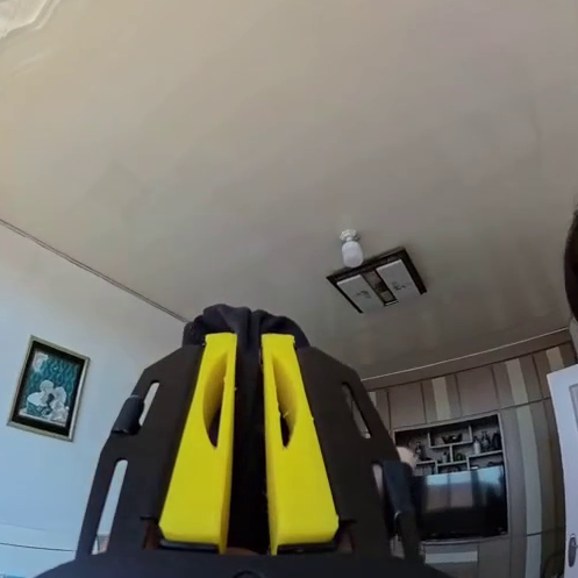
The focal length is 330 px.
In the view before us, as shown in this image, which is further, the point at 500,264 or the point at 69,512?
the point at 500,264

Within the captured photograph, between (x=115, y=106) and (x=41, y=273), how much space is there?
1.520 m

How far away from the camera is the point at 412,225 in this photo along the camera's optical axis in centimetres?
218.7

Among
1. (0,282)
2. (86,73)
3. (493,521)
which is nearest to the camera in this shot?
(86,73)

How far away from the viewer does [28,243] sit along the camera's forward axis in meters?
2.126

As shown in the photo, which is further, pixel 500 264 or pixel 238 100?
pixel 500 264

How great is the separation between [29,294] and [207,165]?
5.491 feet

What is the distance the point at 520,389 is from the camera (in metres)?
3.574

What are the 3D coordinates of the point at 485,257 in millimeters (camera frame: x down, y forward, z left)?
(-290, 2427, -1582)

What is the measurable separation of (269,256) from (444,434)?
3414 millimetres

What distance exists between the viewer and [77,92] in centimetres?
134.2

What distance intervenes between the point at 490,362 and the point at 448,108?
3504mm

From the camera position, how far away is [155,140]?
1651 millimetres

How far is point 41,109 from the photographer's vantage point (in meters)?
1.362

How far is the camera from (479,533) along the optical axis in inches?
113.09

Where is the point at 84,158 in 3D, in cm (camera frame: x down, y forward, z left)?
(-84.3, 167.2, 119.9)

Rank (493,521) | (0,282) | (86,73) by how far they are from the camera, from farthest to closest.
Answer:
(493,521), (0,282), (86,73)

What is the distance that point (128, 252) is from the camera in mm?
2364

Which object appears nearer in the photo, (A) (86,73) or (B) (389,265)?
(A) (86,73)

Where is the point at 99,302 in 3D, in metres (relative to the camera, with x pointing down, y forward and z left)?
(0.083, 2.470, 1.598)

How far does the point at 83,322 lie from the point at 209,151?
167.5 centimetres

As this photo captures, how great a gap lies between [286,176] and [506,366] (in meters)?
3.826

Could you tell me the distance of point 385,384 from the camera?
4491 millimetres
